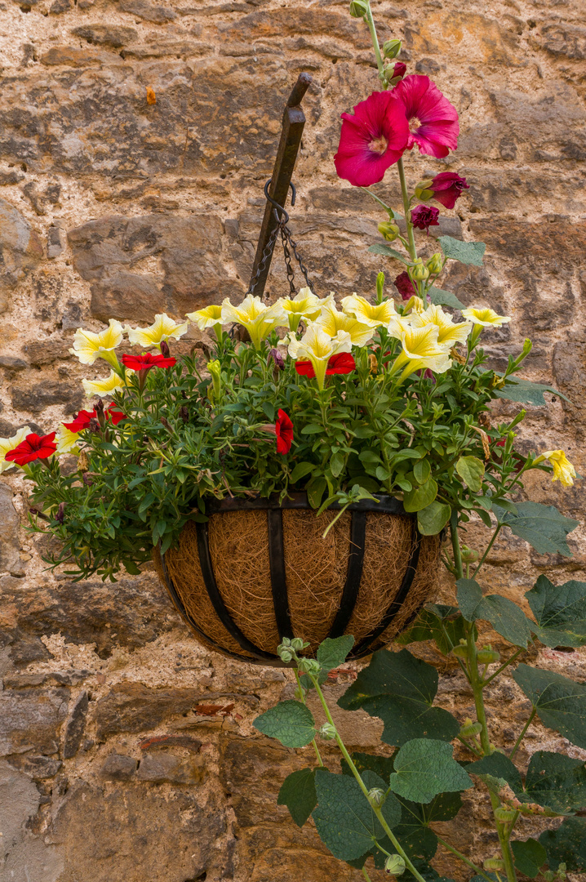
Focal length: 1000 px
Measure how much further back point (219, 146) is relative to the green leaf at pixel (401, 697). -> 2.2 feet
Measure how much further back point (86, 621) is relative to the black metal basket frame at pixel (280, 572). -> 1.9 feet
Tell me if point (357, 430) is nearer to the camera than 8 feet. -> Yes
Can you tell how far the coir basket liner at pixel (299, 575) is from the camera? -> 4.0 feet
Give the 3D distance separating the green leaf at pixel (401, 697) and the black metal strap at pixel (219, 597). -> 1.0 feet
